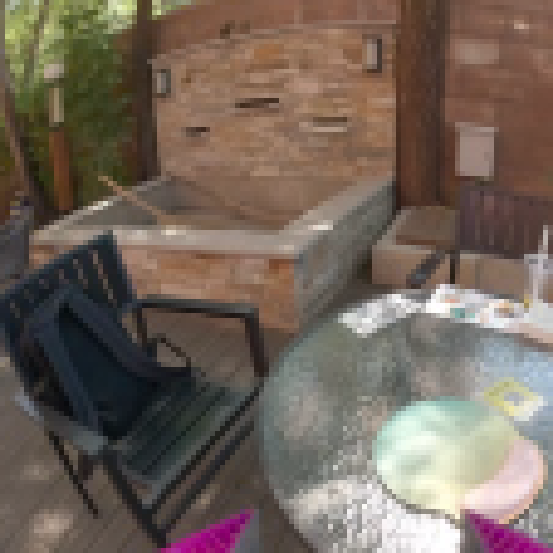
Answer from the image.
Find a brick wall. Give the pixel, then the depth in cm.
[300, 85], 355 cm

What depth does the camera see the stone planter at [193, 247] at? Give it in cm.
Relative to the camera, the stone planter at [193, 247] sits at a depth of 234 cm.

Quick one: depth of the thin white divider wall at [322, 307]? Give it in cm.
I don't see the thin white divider wall anywhere in the frame.

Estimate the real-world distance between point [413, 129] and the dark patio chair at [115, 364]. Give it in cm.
The Euclidean distance from point [413, 129] to the dark patio chair at [115, 364] measures 289 cm.

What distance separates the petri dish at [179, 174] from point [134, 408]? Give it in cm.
I don't see the petri dish anywhere in the frame.

